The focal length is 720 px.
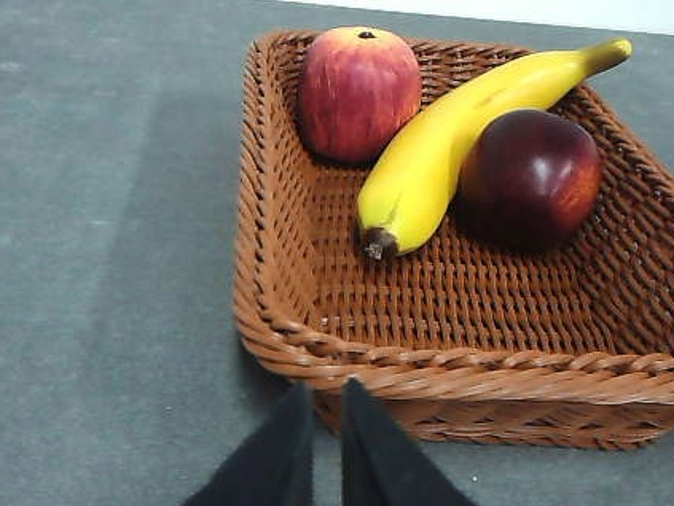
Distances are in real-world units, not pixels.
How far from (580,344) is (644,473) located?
5.9 centimetres

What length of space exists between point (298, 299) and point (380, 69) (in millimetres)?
153

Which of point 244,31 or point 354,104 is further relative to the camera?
point 244,31

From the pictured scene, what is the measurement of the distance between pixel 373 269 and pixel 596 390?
0.139 m

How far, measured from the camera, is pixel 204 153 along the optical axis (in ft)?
1.412

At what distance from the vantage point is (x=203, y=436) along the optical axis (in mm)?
259

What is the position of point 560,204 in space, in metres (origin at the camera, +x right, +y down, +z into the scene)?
(0.101, -0.022, 0.328)

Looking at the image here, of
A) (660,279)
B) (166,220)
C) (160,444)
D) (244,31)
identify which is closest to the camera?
(160,444)

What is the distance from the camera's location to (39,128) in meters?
0.430

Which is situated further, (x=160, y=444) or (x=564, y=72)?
(x=564, y=72)

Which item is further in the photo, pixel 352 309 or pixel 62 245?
pixel 62 245

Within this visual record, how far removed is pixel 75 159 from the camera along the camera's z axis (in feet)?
1.329

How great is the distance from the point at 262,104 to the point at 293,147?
4.0cm

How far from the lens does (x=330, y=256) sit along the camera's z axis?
1.126ft

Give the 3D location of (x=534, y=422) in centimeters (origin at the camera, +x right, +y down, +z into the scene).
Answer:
(6.8, 5.9, 25.4)

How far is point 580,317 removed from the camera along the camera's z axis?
0.325 metres

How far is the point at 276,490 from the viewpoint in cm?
8.7

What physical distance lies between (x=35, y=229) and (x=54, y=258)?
0.085 feet

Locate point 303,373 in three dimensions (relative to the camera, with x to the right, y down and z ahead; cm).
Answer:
(-1.0, 3.4, 20.8)

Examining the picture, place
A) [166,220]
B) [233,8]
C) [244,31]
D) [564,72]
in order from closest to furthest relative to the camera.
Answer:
1. [166,220]
2. [564,72]
3. [244,31]
4. [233,8]

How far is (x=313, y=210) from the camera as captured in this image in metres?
0.371

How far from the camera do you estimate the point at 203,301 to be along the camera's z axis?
0.319 metres

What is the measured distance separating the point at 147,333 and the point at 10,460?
74 millimetres
